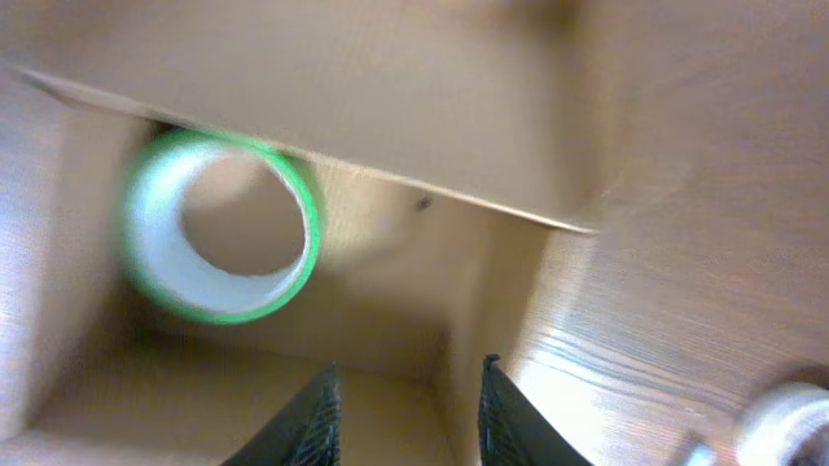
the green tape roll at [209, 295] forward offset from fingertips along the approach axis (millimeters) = 108
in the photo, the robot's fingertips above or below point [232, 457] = above
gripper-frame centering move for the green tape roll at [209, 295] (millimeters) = left: 104 / down: 48
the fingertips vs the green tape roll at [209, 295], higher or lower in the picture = lower
